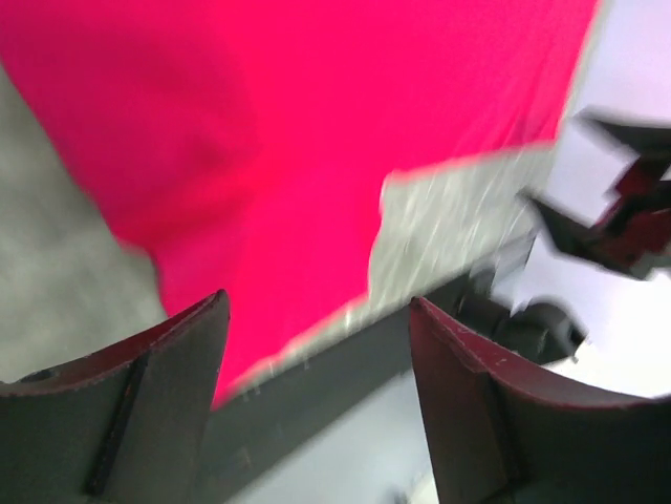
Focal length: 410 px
Point x=116, y=280 is at a depth of 203 mm.
Point x=602, y=65 is at a depth of 626 mm.
Point x=243, y=59 is at a depth of 199 mm.
Point x=157, y=443 is at a depth of 91 mm.
Point x=88, y=96 is at a depth of 159 mm.
Point x=221, y=232 is at a depth of 234 mm.
Looking through the camera, point x=284, y=252 is about 281 mm away.
